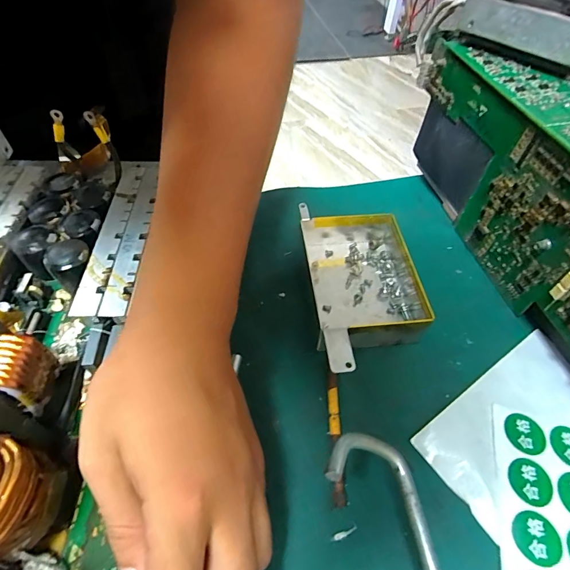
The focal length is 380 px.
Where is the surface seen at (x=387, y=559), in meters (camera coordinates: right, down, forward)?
(0.052, 0.140, 0.192)

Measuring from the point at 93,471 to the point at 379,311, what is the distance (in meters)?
0.205

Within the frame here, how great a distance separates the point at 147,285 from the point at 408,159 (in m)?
1.727

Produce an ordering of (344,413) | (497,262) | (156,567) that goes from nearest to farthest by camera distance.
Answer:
(156,567) < (344,413) < (497,262)

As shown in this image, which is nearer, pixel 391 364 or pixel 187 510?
pixel 187 510

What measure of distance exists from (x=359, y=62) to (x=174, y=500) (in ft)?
8.990

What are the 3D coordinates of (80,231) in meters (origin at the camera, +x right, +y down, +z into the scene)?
(-0.151, -0.040, 0.278)

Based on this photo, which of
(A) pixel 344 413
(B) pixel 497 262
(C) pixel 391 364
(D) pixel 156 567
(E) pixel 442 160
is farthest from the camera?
(E) pixel 442 160

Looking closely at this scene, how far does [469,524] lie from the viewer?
203 mm

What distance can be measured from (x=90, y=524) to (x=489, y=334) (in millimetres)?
276

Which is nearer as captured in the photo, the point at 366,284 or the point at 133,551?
the point at 133,551

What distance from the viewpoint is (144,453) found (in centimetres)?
14.8

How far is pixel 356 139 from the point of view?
1.816 m

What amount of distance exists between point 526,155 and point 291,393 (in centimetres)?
22.1

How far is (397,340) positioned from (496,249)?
0.112 m

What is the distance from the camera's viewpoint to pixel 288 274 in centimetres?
30.2

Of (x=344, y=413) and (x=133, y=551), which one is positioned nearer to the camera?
(x=133, y=551)

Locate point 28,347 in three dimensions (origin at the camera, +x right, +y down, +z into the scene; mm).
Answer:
(-137, 34, 201)

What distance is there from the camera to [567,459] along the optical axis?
0.221 m

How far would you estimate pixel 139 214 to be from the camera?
28.9 cm

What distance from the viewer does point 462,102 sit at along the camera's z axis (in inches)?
11.71

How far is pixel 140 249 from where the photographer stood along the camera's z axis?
0.886ft

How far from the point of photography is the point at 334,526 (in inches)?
7.93
